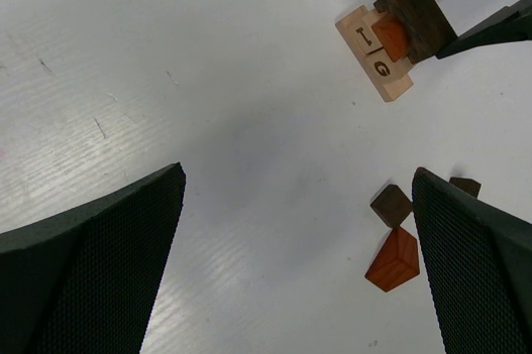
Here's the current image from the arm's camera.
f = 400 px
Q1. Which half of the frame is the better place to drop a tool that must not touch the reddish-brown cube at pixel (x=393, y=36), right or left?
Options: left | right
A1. left

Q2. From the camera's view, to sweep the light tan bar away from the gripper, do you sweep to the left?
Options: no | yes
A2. no

